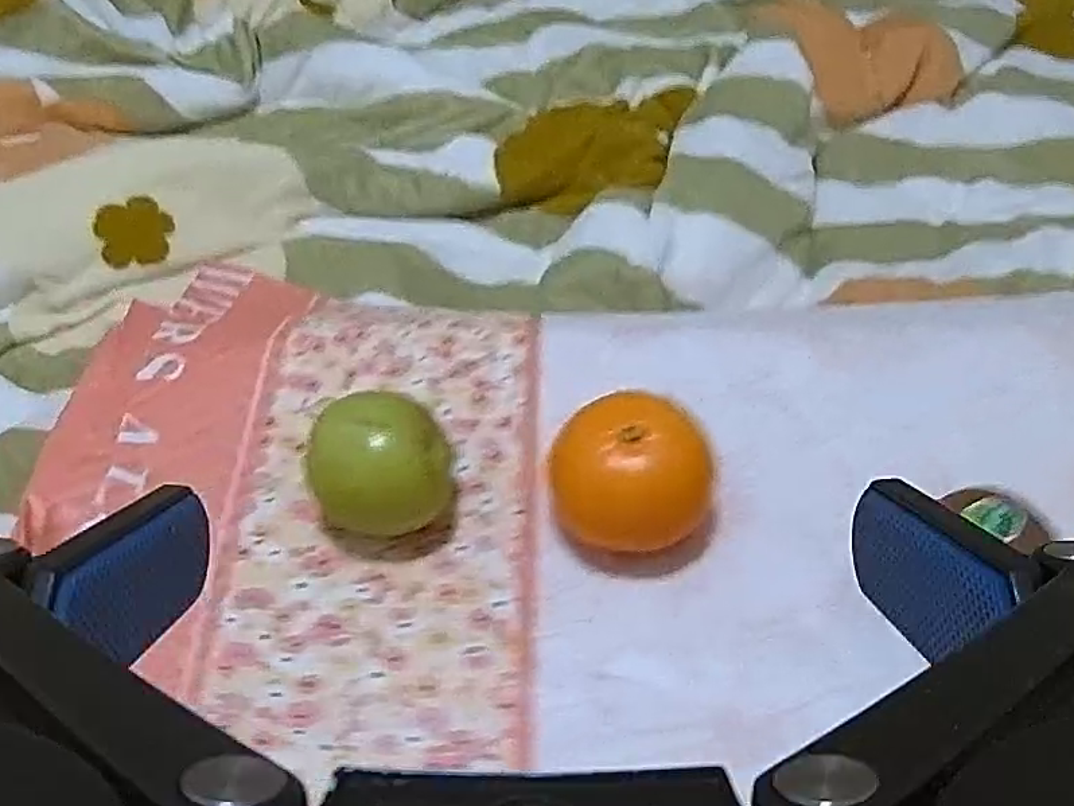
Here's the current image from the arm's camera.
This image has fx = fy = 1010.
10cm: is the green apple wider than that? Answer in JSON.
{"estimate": false}

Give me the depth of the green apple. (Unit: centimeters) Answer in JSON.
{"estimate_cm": 33.4}

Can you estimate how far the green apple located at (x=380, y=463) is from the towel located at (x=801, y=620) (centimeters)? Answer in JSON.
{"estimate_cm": 15.6}

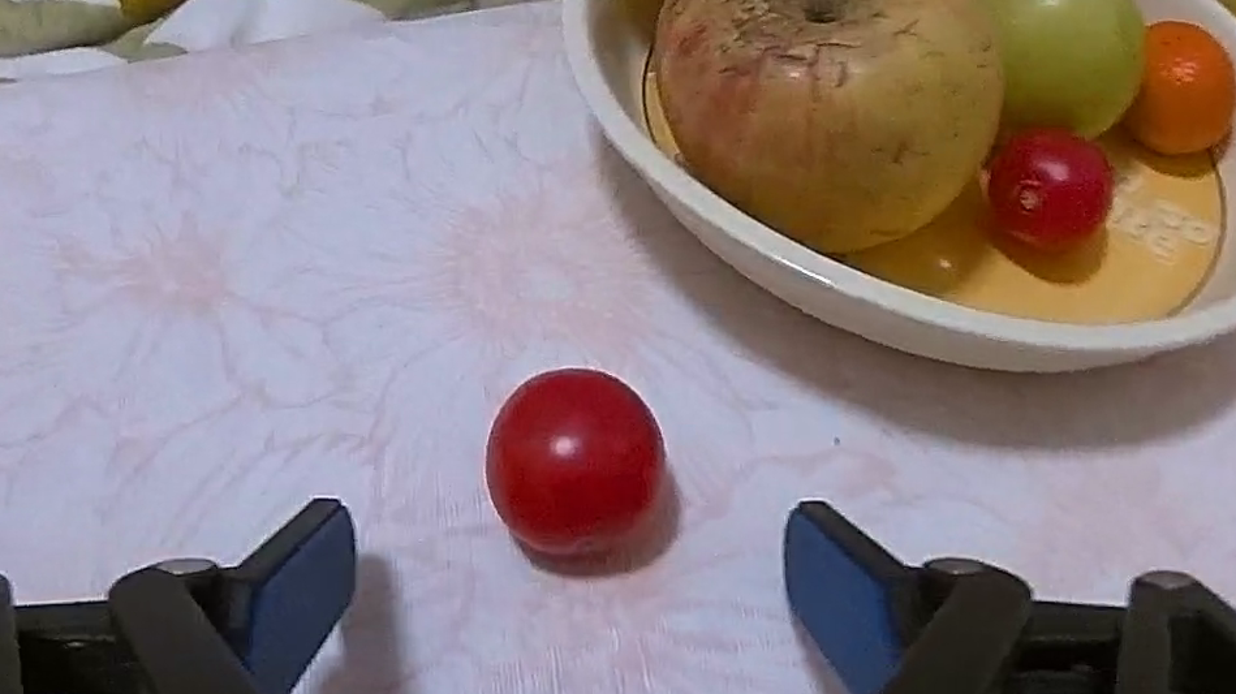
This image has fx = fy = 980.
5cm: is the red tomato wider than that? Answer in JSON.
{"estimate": false}

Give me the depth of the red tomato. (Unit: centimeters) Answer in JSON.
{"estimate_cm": 15.8}

